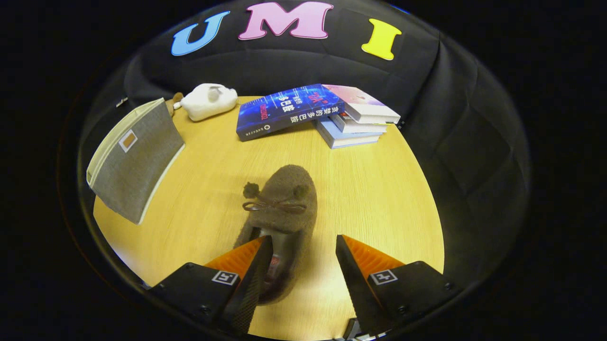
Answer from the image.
> How far is the light wooden worktop @ 379,199 from me, looking through this camera?
Estimated at 11 in.
> How far is the surface at 377,191 from me, looking through this camera?
Estimated at 12 in.
> How far is the surface at 197,125 from me, looking through this camera?
Estimated at 15 in.
> How far is the surface at 373,241 from me, looking through this camera?
Estimated at 9 in.
> How far is the surface at 276,95 from me, looking through this camera?
Estimated at 16 in.
> How far is the surface at 345,183 from me, looking through this camera?
Estimated at 12 in.
